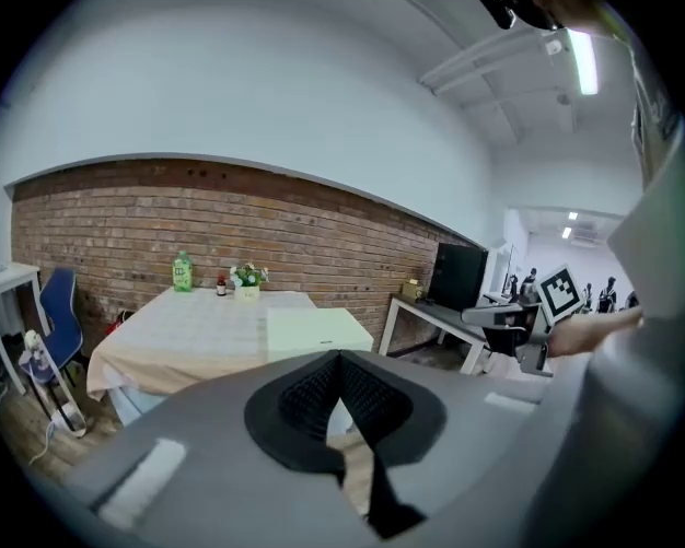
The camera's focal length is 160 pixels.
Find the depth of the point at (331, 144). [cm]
about 76.9 centimeters

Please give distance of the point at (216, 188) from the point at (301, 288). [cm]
about 75.4 centimeters

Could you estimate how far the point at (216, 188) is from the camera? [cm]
about 68.1 centimeters

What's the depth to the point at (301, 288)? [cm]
about 102.2 centimeters

